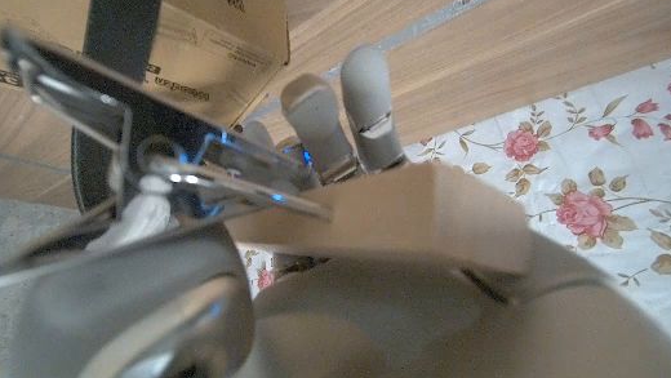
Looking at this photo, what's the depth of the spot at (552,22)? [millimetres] The spot at (552,22) sits about 343 millimetres away.
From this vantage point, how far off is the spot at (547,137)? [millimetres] Somewhere near 486 millimetres.
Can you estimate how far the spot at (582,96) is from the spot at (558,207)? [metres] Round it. Best guess: 0.16 metres.
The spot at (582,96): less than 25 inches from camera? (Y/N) Y
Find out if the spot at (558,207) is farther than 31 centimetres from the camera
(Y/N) Y
